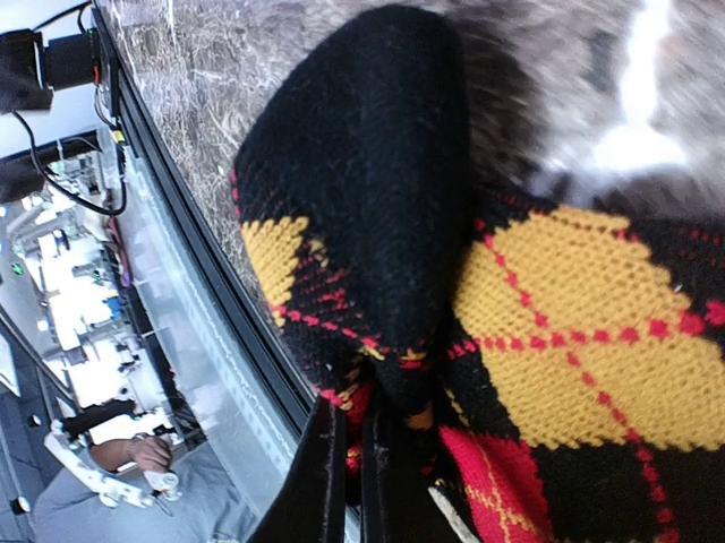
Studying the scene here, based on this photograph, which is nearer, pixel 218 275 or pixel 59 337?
pixel 218 275

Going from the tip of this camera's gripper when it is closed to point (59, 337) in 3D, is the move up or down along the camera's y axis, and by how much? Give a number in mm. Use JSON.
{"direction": "down", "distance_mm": 494}

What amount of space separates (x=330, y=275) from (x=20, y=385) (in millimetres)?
4073

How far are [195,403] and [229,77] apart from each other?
48.0 centimetres

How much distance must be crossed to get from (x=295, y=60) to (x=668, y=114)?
8.3 centimetres

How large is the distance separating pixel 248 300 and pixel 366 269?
12.1 centimetres

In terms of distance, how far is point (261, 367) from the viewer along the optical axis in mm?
188

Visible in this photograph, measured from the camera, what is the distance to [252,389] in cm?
20.5

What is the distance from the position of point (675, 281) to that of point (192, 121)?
0.181m

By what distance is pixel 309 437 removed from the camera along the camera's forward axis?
60mm

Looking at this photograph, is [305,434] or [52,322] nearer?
[305,434]

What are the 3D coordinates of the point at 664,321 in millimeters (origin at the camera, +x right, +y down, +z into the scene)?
(36, 6, 34)

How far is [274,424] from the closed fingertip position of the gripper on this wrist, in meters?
0.133

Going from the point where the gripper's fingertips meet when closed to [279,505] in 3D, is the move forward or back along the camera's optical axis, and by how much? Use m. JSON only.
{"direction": "back", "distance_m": 0.035}

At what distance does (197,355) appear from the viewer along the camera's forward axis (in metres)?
0.317

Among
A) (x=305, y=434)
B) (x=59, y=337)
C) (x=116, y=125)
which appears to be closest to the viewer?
(x=305, y=434)

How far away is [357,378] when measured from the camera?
72 mm

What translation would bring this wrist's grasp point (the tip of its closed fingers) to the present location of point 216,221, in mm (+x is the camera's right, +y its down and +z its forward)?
(-63, -54, 90)

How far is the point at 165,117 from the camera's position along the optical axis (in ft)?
0.629

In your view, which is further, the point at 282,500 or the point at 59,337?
the point at 59,337

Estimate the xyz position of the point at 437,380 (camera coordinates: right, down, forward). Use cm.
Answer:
(1.6, 2.0, 6.9)

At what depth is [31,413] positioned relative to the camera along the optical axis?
263.3 centimetres

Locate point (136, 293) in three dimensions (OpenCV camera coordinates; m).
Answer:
(-0.427, 0.042, 0.691)

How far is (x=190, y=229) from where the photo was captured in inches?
8.26

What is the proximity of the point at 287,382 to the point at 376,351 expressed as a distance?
0.380 feet

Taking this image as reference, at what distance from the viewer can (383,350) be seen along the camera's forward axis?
0.212 ft

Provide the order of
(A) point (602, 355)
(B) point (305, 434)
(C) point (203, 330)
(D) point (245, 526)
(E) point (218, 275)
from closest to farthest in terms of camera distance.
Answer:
(A) point (602, 355)
(B) point (305, 434)
(E) point (218, 275)
(C) point (203, 330)
(D) point (245, 526)
